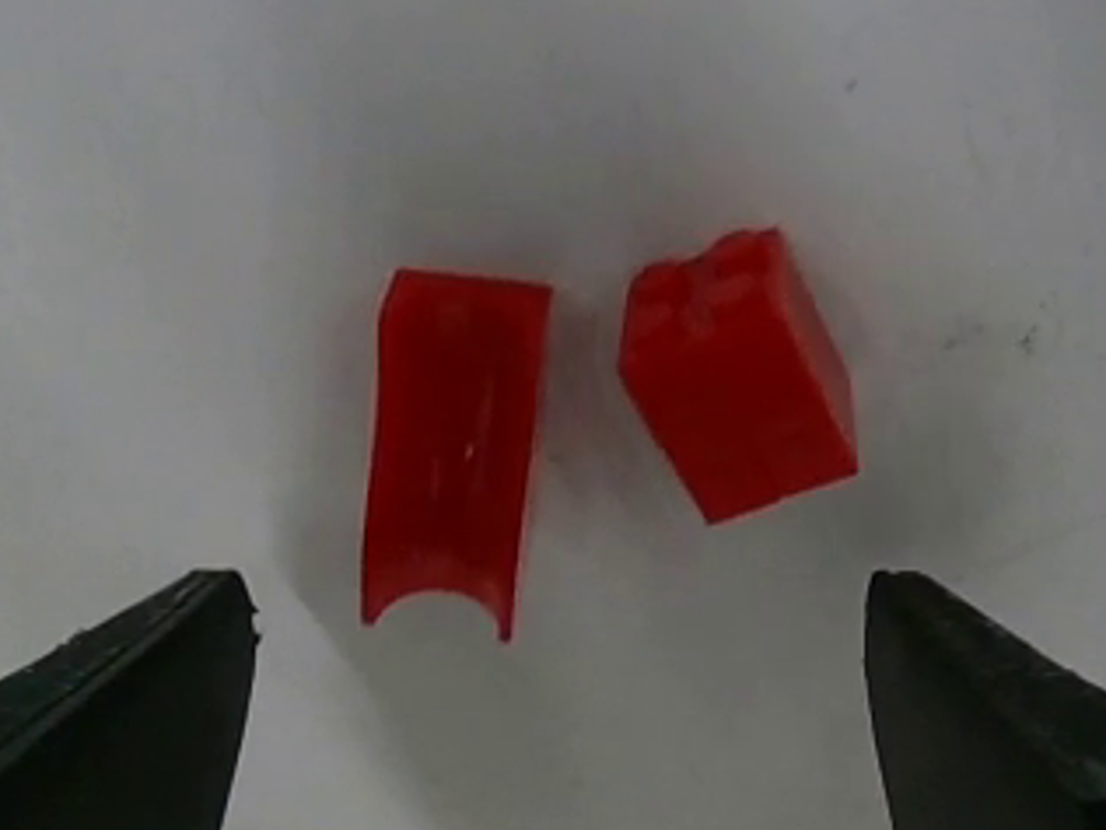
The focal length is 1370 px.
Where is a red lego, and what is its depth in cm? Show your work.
Pixel: (736, 372)
Edges: (688, 259), (783, 496)
Apparent span = √((783 − 688)² + (496 − 259)²) = 255 px
Physical span ≈ 2.4 cm
Depth = focal length × physical span ÷ apparent span = 1370 × 2.4 ÷ 255 = 12.9 cm
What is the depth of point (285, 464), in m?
0.153
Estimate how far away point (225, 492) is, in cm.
15.6
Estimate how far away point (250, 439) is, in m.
0.151
